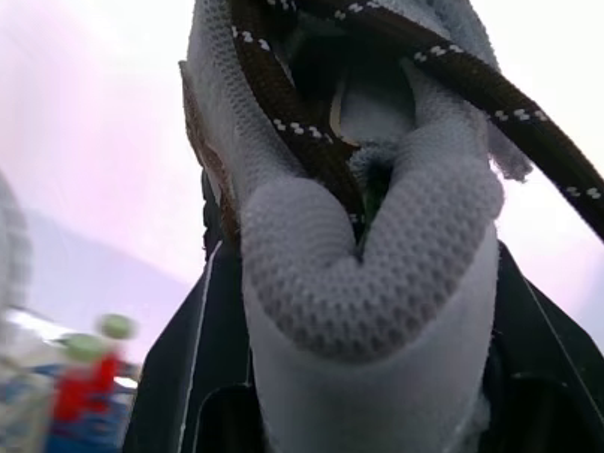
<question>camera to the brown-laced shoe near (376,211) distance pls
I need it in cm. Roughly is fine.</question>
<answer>around 7 cm</answer>
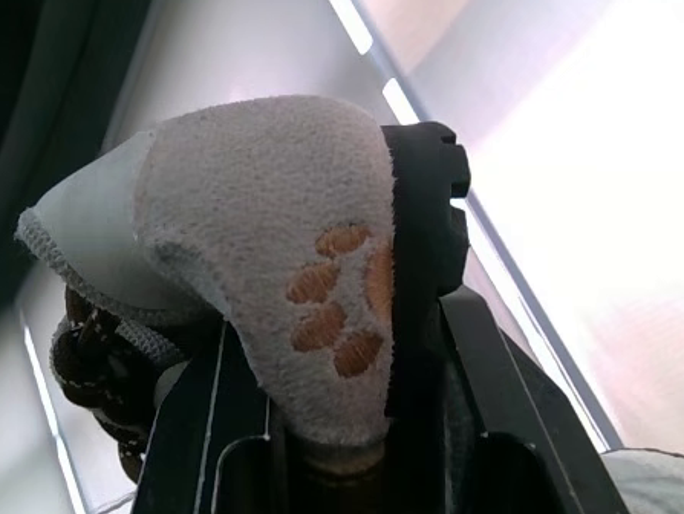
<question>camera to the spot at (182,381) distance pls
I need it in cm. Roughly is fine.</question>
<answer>around 7 cm</answer>
